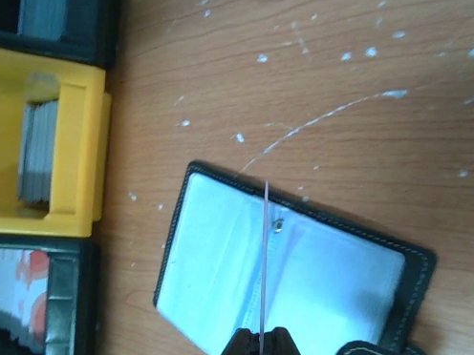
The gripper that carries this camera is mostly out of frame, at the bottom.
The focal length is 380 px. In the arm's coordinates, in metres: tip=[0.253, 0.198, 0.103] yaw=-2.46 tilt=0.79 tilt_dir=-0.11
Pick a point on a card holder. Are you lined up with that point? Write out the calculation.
Card holder: pixel (348, 284)
Where the gripper would land if lowered vertically: (380, 296)
Error right in the image ≈ -0.015 m
Error up in the image ≈ 0.004 m
Image right, in the arm's axes = (cos(yaw), sin(yaw)) = (cos(-2.46), sin(-2.46)) = (-0.777, -0.630)
Image up, in the arm's axes = (-sin(yaw), cos(yaw)) = (0.630, -0.777)
Move = error right × image right + error up × image up = -0.015 × (-0.777, -0.630) + 0.004 × (0.630, -0.777) = (0.014, 0.006) m
New position = tip + move = (0.253, 0.198) + (0.014, 0.006) = (0.267, 0.204) m
Length of the move = √(0.014² + 0.006²) = 0.015 m
Lined up (within 0.02 m)? 0.015 < 0.02, so yes
